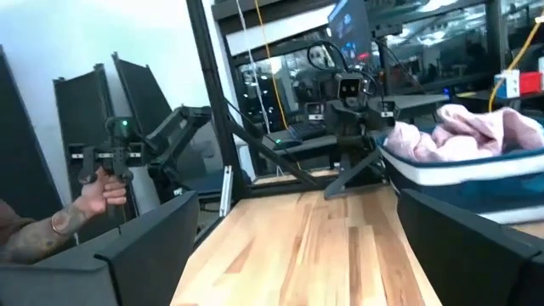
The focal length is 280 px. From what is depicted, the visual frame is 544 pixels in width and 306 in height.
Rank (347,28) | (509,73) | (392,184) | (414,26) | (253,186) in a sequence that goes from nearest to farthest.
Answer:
(392,184)
(253,186)
(347,28)
(509,73)
(414,26)

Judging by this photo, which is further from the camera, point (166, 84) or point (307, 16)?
point (307, 16)

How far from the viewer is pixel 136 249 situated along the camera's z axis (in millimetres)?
66

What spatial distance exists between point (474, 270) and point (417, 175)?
15.23 inches

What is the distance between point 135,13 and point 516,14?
3848 mm

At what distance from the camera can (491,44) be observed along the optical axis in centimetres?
304.4

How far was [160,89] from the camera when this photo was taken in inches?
108.35

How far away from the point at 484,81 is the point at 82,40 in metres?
4.139

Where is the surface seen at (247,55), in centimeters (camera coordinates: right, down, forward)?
(-37.4, -124.7, 346.7)

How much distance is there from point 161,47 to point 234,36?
1000 mm

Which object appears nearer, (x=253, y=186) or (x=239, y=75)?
(x=253, y=186)

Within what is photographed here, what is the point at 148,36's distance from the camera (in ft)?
8.527

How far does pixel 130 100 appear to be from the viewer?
2.153 metres

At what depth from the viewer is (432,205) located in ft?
0.288

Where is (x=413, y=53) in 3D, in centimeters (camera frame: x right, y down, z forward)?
(166.3, -122.7, 333.7)

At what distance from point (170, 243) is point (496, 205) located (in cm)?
50.1

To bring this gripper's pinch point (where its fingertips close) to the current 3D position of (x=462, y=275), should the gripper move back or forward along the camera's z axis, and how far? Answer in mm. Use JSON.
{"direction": "back", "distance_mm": 34}

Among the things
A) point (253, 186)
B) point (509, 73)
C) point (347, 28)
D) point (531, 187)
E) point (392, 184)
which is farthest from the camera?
point (509, 73)

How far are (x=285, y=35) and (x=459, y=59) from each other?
6.770ft

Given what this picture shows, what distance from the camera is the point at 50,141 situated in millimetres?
2323

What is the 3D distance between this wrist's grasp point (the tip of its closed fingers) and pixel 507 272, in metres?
0.063

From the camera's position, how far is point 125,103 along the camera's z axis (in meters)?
2.269

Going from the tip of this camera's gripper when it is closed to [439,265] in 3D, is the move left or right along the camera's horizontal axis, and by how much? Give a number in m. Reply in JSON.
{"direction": "right", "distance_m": 0.039}

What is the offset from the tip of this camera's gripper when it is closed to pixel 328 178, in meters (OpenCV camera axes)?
(0.135, 0.049, 0.674)

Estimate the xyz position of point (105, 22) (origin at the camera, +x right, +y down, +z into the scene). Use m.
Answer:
(-1.535, -1.179, 2.433)

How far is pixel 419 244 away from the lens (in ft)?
0.305

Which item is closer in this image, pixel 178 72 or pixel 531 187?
pixel 531 187
